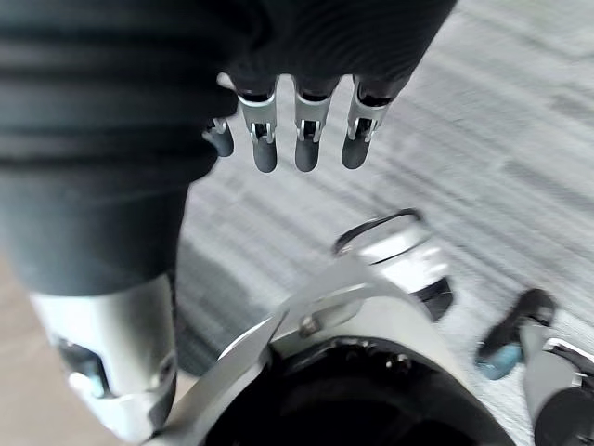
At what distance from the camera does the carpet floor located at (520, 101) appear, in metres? 0.590 metres
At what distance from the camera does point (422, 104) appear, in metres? 0.637 metres
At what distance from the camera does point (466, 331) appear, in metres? 0.583 metres
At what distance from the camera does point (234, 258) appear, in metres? 0.745 metres
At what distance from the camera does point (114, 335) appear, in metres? 0.066 metres
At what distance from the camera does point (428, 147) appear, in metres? 0.627 metres
